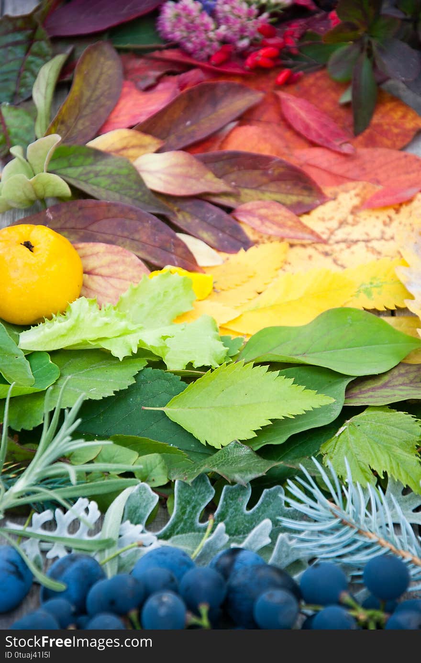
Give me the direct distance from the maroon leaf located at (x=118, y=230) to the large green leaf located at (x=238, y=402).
~8.2 cm.

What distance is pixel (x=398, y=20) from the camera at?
~32.4 cm.

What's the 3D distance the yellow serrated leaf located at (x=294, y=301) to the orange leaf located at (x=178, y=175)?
~6.5 cm.

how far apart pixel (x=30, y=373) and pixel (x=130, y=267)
~5.5 cm.

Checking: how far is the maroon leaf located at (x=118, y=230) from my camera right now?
~30.3 cm.

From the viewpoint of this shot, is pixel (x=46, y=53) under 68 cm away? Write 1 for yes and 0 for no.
1

